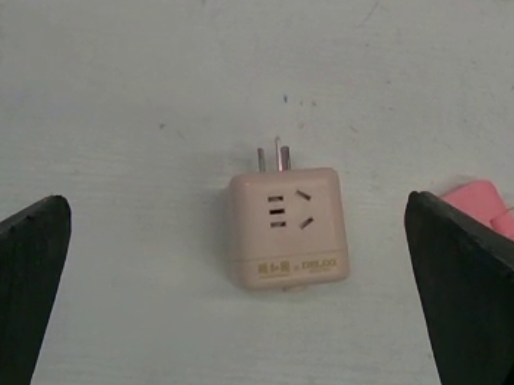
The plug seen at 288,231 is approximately 5.6 centimetres in width.
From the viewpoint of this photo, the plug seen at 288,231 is 28.2 centimetres away.
